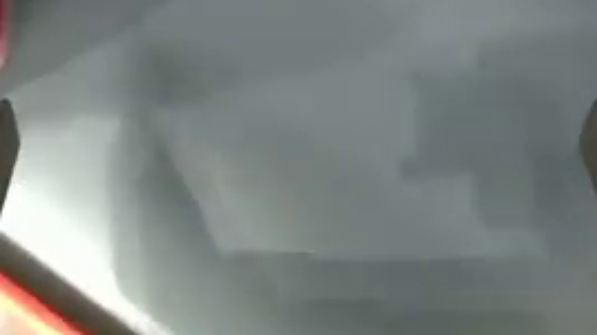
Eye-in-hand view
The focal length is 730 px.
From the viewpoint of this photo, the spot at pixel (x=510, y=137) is 17.2 cm away.
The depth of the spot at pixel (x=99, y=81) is 16.7 cm.
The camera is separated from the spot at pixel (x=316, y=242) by 16.4 cm.
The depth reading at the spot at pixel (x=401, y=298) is 16.3 cm.
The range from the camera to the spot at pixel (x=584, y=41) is 17.7 cm.
